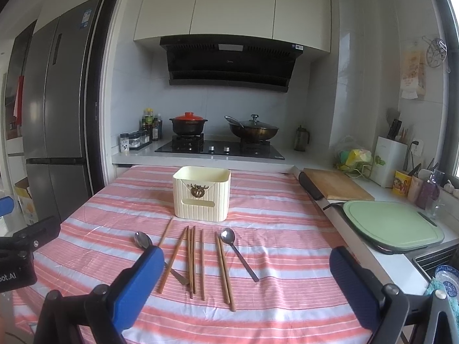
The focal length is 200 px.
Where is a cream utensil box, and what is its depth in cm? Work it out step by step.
Position in the image: (201, 190)
Edge pixels: (173, 191), (229, 195)
Apparent size = sqrt((229 - 173)**2 + (195 - 191)**2) = 56 px
Real size ~ 15.9 cm
Depth = focal length * real size / apparent size = 200 * 15.9 / 56 = 56.8 cm
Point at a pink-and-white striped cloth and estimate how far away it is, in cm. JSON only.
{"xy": [294, 327], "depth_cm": 26.9}
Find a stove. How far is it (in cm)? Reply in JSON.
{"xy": [196, 144], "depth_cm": 119.4}
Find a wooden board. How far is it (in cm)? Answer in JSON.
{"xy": [335, 186], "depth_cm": 72.7}
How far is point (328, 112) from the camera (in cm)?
106.9
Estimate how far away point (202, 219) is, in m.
0.563
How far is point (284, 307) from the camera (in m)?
0.309
